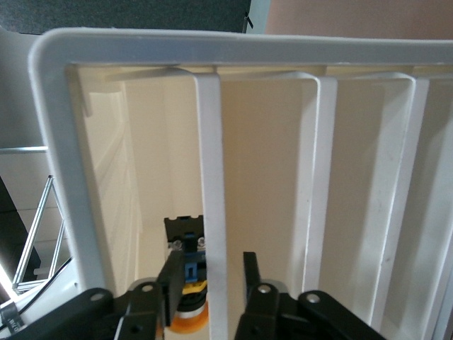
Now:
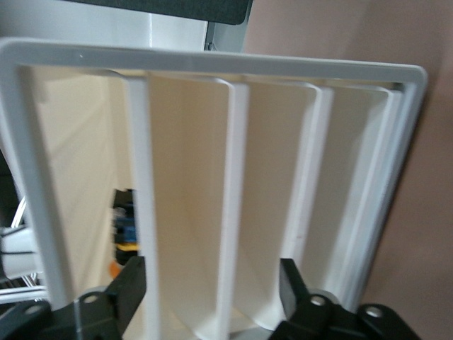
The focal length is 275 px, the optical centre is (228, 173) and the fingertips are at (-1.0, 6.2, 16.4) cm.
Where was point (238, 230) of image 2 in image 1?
[319, 257]
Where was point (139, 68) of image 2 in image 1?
[215, 61]
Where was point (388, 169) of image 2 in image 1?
out of view
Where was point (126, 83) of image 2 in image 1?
[196, 82]
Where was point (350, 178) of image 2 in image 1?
[428, 186]
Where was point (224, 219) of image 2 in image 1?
[300, 247]
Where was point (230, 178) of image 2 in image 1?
[312, 195]
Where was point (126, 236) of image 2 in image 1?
[185, 275]
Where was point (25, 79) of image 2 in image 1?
[73, 84]
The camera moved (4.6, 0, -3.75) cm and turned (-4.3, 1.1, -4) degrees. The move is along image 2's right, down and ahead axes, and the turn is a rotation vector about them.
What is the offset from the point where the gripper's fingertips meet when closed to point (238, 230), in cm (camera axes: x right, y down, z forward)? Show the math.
Same point in image 1: (319, 257)
Lens distortion: small
Without the rotation = (319, 257) rotated by (4.3, -1.1, 4) degrees = (306, 240)
Shift in x = 306 - 238 = 68 px
Pixels from centre = 306 - 228 = 78 px
Depth = (focal length · move right - pixels from centre · move ahead) / shift = (275 · 4.6 - 78 · (-3.75)) / 68 = (1265 - (-292.5)) / 68 = 1557.5 / 68 = 22.9 cm
Right of the camera = (x - centre x) · depth / focal length = (238 - 228) · 22.9 / 275 = 0.8 cm
Down from the camera = (y - centre y) · depth / focal length = (230 - 173) · 22.9 / 275 = 4.7 cm
From the fingertips = (right, down, depth) - fingertips = (0.8, 4.7, 22.9) - (-1.0, 6.2, 16.4) = (1.8, -1.5, 6.5) cm
Between the fingers? no
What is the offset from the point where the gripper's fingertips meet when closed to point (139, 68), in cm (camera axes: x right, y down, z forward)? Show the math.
Same point in image 1: (215, 61)
Lens distortion: small
Without the rotation = (215, 61) rotated by (4.3, -1.1, 4) degrees = (218, 35)
Shift in x = 218 - 139 = 79 px
Pixels from centre = 218 - 228 = -10 px
Depth = (focal length · move right - pixels from centre · move ahead) / shift = (275 · 4.6 - (-10) · (-3.75)) / 79 = (1265 - 37.5) / 79 = 1227.5 / 79 = 15.5 cm
Right of the camera = (x - centre x) · depth / focal length = (139 - 228) · 15.5 / 275 = -5.0 cm
Down from the camera = (y - centre y) · depth / focal length = (68 - 173) · 15.5 / 275 = -5.9 cm
From the fingertips = (right, down, depth) - fingertips = (-5.0, -5.9, 15.5) - (-1.0, 6.2, 16.4) = (-4.0, -12.1, -0.9) cm
Between the fingers? no
